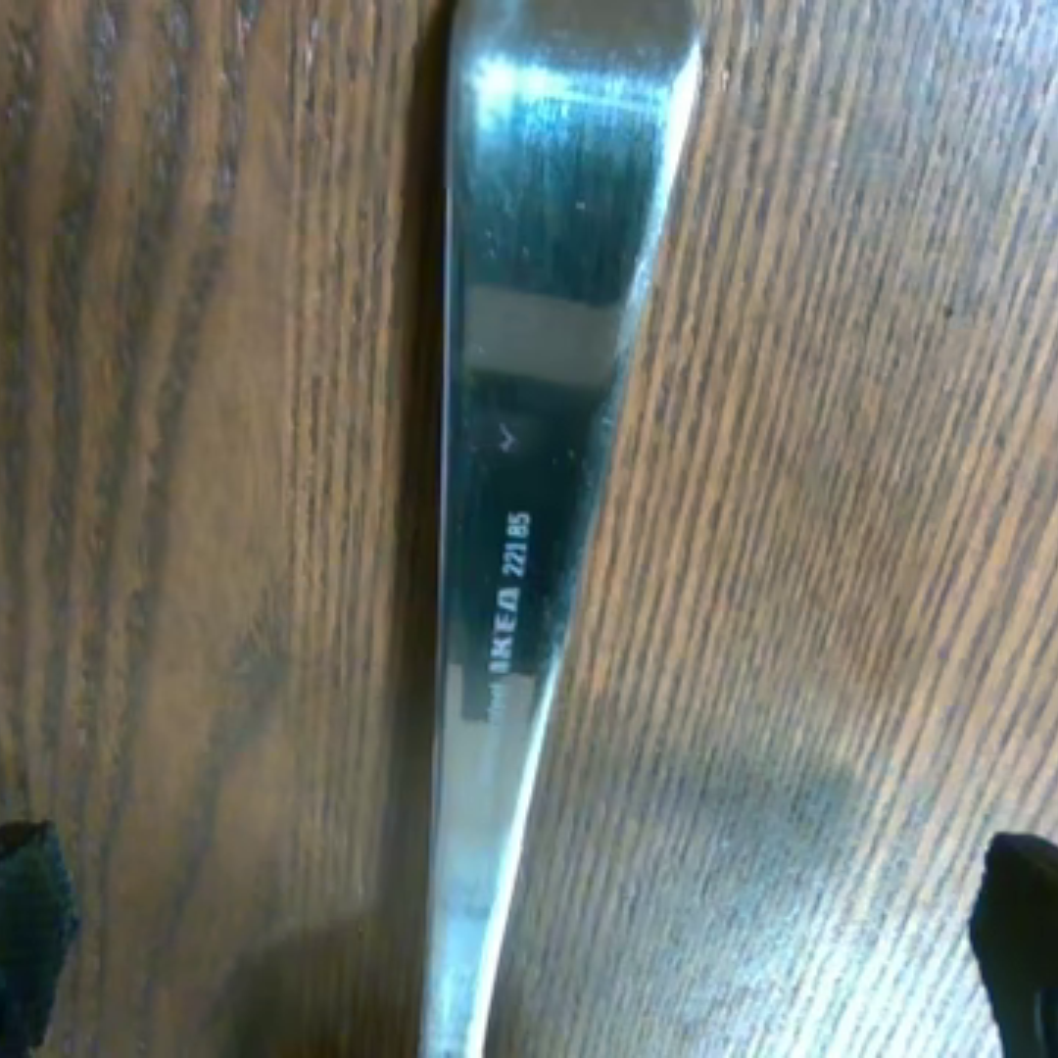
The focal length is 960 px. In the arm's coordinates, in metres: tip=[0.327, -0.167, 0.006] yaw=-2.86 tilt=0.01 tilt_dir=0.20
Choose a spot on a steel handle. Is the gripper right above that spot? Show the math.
Steel handle: at (521, 504)
Spot straight below the gripper: (515, 792)
Error right in the picture ≈ 0.001 m
Error up in the picture ≈ 0.035 m
Picture right, in the arm's axes = (cos(yaw), sin(yaw)) = (cos(-2.86), sin(-2.86)) = (-0.961, -0.278)
Picture up, in the arm's axes = (-sin(yaw), cos(yaw)) = (0.278, -0.961)
Move = error right × picture right + error up × picture up = 0.001 × (-0.961, -0.278) + 0.035 × (0.278, -0.961) = (0.009, -0.034) m
Target = tip + move = (0.327, -0.167) + (0.009, -0.034) = (0.336, -0.201) m
Length of the move = √(0.009² + (-0.034)²) = 0.035 m
Lined up (within 0.02 m)? 0.035 ≥ 0.02, so no
